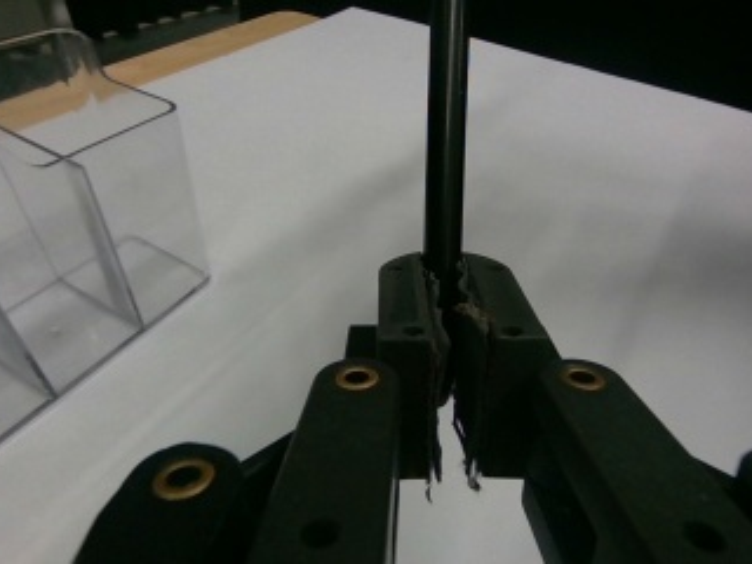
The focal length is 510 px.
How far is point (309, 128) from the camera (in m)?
0.37
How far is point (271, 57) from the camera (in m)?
0.46
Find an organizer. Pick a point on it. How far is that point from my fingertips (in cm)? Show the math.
Where the fingertips would meet: at (436, 316), depth ≈ 11.4 cm
Organizer: at (50, 254), depth ≈ 16.7 cm
Forward = object depth − fingertip depth = 16.7 − 11.4 = 5.3 cm
Right of the fingertips ≈ -12.3 cm
Down from the fingertips ≈ -1.7 cm
Straight-line distance = √(forward² + right² + down²) = √(5.3² + (-12.3)² + (-1.7)²) = 13.5 cm
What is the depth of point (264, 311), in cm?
23.5
